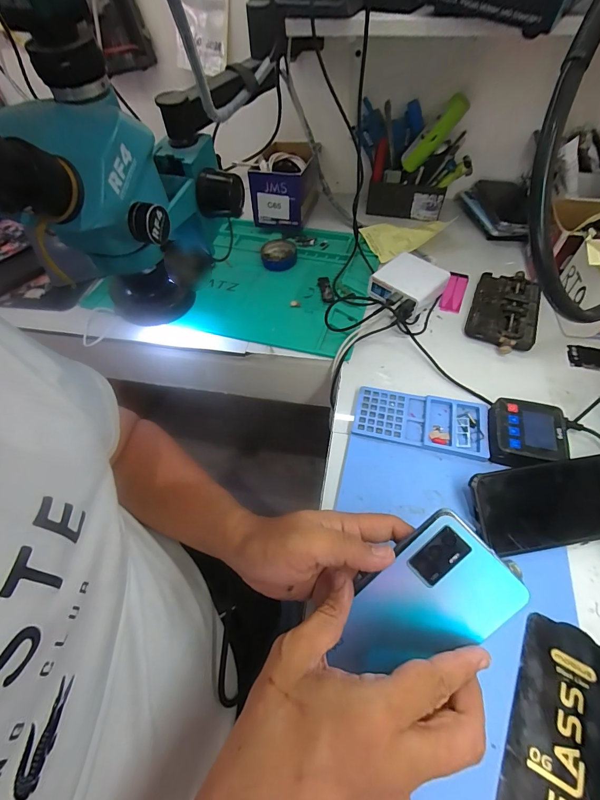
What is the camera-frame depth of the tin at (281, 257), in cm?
61.1
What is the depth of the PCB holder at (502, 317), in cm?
51.8
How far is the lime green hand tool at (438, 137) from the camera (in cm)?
57.3
